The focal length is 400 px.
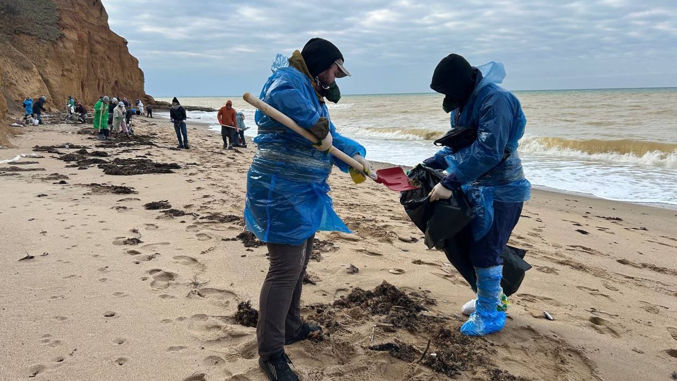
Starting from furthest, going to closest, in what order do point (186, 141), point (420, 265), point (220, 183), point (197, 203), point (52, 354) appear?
point (186, 141), point (220, 183), point (197, 203), point (420, 265), point (52, 354)

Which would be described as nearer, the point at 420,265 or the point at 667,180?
the point at 420,265

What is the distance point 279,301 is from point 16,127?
16596 mm

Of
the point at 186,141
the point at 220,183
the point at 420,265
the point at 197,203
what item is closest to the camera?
the point at 420,265

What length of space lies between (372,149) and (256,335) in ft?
45.7

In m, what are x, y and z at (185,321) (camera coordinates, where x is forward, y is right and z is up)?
(2.59, -1.00, -0.86)

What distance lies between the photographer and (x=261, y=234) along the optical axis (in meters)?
2.07

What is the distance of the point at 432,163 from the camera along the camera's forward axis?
296 cm

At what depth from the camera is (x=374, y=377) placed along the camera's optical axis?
7.20ft

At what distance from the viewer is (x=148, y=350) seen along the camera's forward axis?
2.25m

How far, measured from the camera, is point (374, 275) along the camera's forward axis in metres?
3.57

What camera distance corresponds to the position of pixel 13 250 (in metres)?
3.46

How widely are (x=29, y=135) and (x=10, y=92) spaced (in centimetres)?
1263

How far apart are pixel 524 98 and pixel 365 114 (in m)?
28.2

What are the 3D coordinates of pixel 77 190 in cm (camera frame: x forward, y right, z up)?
(594, -391, 0)

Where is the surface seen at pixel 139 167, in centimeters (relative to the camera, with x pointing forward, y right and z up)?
(804, -404, 46)

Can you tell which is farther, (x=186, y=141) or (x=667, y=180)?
(x=186, y=141)

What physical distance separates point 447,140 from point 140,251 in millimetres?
2933

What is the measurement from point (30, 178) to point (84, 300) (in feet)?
17.2

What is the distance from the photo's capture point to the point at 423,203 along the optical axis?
254cm

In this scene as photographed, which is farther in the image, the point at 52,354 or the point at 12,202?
the point at 12,202

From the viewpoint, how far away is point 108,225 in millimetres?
4379

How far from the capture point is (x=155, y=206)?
525cm
